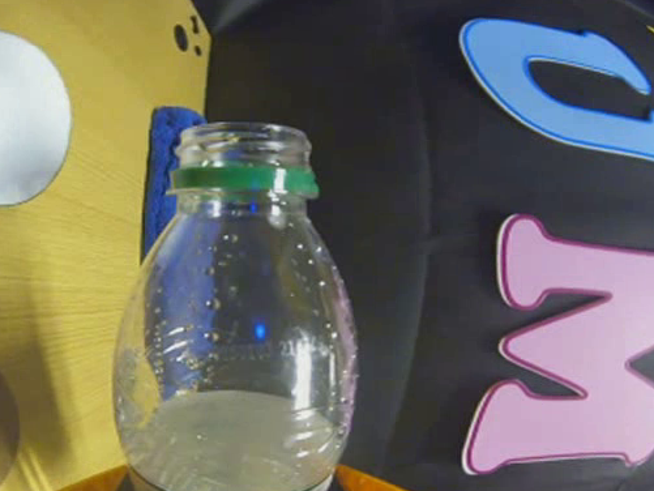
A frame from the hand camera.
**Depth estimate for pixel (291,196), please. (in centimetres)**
About 10.2 cm

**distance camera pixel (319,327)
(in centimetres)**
About 9.7 cm

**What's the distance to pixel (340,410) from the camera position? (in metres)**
About 0.102 m

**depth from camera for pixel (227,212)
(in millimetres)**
About 96 mm

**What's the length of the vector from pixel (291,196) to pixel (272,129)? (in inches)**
About 0.7 in

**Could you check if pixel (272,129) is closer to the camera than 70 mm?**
No

